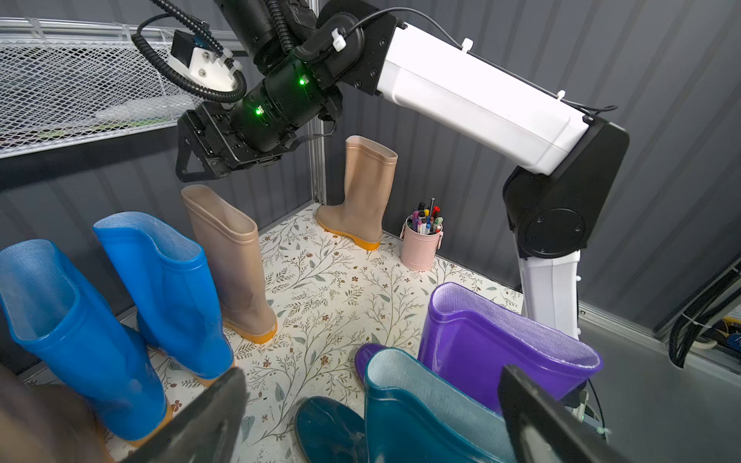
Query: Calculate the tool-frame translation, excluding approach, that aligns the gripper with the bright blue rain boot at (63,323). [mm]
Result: 273 left, 85 down
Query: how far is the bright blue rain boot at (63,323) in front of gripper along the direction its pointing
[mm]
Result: 108
